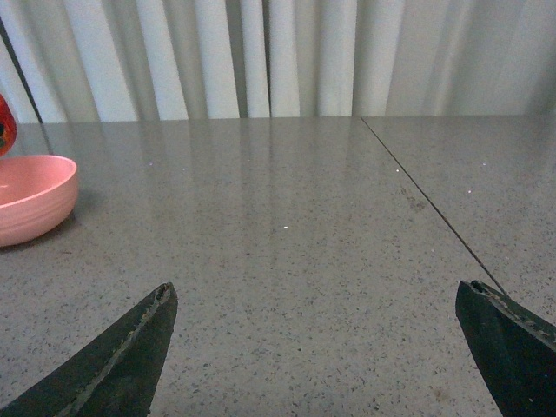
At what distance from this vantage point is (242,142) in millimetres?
592

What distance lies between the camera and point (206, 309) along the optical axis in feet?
0.858

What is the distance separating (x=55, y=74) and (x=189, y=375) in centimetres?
71.1

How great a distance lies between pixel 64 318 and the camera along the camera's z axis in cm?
25.5

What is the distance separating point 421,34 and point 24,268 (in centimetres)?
73.7

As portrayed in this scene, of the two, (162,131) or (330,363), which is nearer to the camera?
(330,363)

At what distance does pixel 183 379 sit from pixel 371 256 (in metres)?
0.188

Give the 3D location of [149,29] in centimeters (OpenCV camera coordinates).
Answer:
(-23.4, -33.5, 62.5)

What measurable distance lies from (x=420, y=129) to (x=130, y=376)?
674mm

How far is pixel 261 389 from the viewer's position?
20.6 cm

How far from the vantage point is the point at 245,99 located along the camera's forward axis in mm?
720

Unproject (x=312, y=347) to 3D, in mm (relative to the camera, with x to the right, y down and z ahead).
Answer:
(23, 90, 231)

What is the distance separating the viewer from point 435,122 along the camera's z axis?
0.684 m

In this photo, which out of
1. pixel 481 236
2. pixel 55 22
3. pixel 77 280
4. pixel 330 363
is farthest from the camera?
pixel 55 22

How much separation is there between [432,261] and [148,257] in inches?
10.14

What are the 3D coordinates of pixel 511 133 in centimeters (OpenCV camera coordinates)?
(42.7, -14.6, 62.8)

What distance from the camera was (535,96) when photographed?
0.732 metres

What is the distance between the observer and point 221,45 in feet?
2.098

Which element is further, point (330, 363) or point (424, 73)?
point (424, 73)

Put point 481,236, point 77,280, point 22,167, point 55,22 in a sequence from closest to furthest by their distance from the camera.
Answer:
point 77,280 < point 481,236 < point 22,167 < point 55,22

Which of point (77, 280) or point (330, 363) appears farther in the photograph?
point (77, 280)

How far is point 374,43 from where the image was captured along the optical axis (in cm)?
66.4

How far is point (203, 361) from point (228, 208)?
19.8 cm
